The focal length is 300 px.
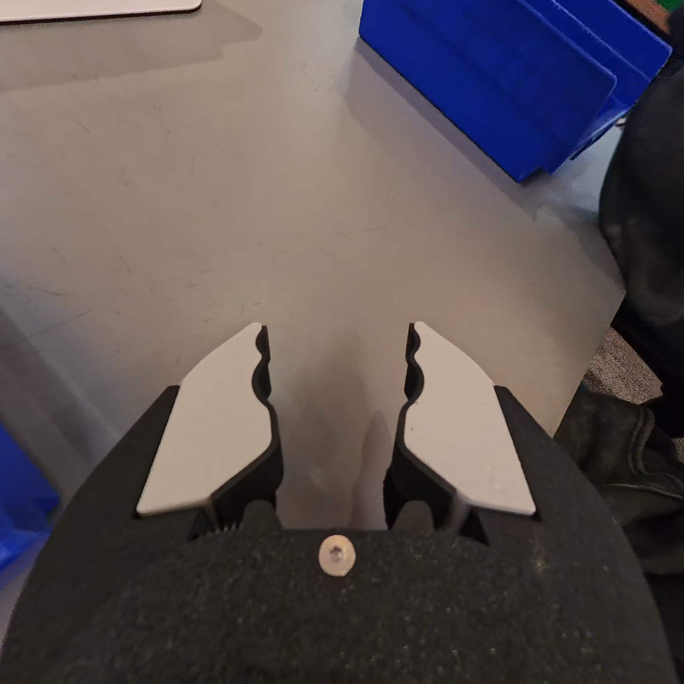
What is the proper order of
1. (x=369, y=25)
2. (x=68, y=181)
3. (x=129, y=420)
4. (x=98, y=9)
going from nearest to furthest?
1. (x=129, y=420)
2. (x=68, y=181)
3. (x=98, y=9)
4. (x=369, y=25)

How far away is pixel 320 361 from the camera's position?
0.19m

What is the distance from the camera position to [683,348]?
0.936 feet

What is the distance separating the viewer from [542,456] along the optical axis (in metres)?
0.07

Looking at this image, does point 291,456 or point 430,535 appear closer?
point 430,535

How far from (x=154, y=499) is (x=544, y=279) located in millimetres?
329

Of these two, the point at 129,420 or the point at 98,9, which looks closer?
the point at 129,420

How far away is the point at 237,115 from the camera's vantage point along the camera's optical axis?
0.25 metres

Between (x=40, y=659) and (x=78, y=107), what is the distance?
304 millimetres

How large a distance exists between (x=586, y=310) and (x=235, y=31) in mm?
432

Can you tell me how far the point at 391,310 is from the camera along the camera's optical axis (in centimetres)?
21.8

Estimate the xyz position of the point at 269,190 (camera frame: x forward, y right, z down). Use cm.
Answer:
(23.0, -5.5, -11.5)

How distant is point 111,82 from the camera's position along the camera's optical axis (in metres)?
0.23

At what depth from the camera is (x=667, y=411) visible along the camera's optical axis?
0.36m

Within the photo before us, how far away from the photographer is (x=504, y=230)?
294mm

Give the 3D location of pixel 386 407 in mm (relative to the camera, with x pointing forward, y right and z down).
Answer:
(187, 27, 41)

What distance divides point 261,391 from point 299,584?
5.8cm

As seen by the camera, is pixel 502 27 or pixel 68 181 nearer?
pixel 68 181

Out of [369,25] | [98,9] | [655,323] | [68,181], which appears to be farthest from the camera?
[369,25]

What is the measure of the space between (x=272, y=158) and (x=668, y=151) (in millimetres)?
332

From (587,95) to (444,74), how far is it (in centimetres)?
14.2

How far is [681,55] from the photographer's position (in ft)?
0.84

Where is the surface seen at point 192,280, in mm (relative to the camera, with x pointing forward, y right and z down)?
(184, -92, -37)
